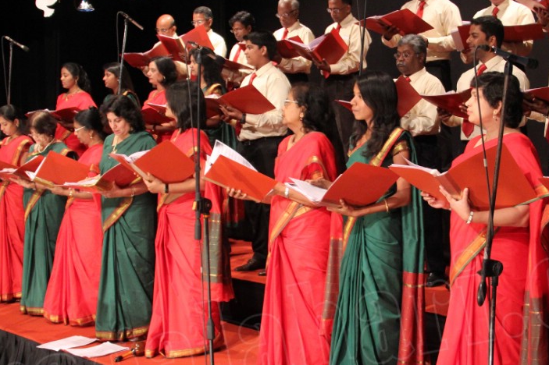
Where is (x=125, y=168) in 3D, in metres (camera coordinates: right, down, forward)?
(-0.82, -0.07, 4.21)

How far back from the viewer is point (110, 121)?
451 centimetres

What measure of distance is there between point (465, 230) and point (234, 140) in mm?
2007

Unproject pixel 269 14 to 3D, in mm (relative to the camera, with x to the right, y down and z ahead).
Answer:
(-49, -1794, 7996)

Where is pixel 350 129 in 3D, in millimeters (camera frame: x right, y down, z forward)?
(600, -416, 5808)

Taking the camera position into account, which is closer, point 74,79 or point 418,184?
point 418,184

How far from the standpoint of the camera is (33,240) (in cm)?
554

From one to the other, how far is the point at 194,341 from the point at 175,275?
1.23 ft

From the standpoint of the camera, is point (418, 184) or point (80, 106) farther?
point (80, 106)

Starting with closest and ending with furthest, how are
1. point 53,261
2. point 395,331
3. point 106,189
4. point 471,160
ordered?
1. point 471,160
2. point 395,331
3. point 106,189
4. point 53,261

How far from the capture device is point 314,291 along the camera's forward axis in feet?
11.2

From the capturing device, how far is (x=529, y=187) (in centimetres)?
239

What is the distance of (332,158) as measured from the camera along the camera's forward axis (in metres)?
3.41

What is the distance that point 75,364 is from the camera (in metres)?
4.21

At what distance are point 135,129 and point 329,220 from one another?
164cm

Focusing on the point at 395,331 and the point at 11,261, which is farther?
the point at 11,261

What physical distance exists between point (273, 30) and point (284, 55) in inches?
104

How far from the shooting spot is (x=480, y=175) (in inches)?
93.6

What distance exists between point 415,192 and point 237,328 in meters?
1.97

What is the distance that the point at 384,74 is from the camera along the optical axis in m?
3.12

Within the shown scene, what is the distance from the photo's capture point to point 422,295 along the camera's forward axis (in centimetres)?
306

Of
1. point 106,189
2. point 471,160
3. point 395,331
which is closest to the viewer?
point 471,160

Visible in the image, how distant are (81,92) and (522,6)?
11.5ft
